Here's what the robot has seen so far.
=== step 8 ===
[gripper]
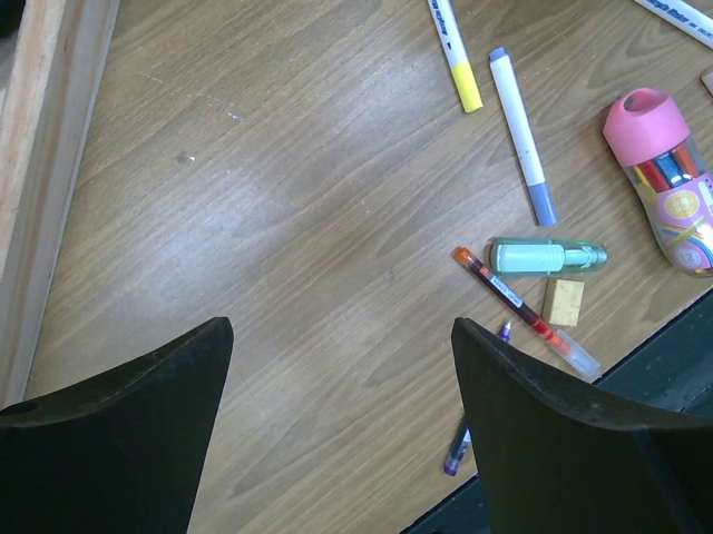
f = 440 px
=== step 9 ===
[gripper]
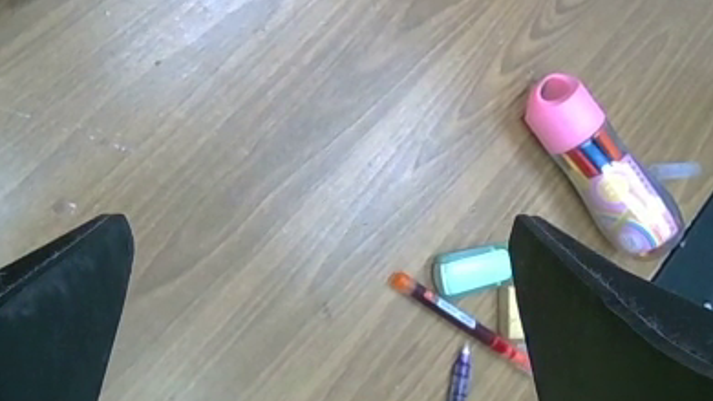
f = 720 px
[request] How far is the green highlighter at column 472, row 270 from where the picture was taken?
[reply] It's 429 mm away.
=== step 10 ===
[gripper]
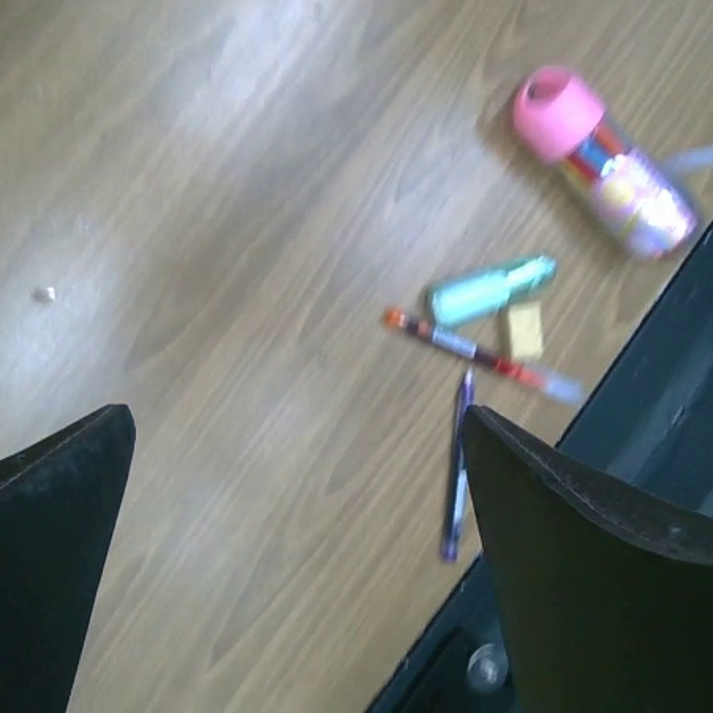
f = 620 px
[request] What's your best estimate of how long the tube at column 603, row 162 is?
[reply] 131 mm end to end.
